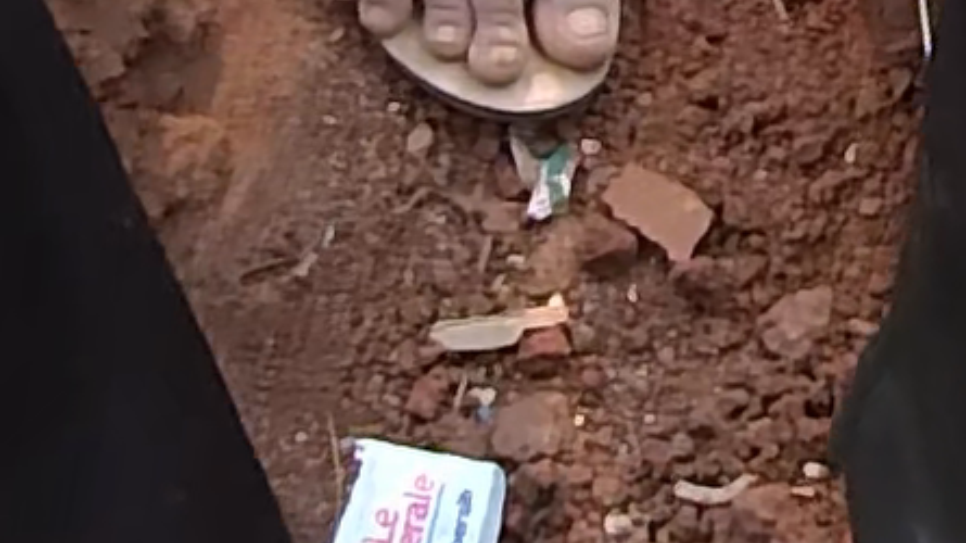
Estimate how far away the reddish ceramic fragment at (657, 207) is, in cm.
52.6
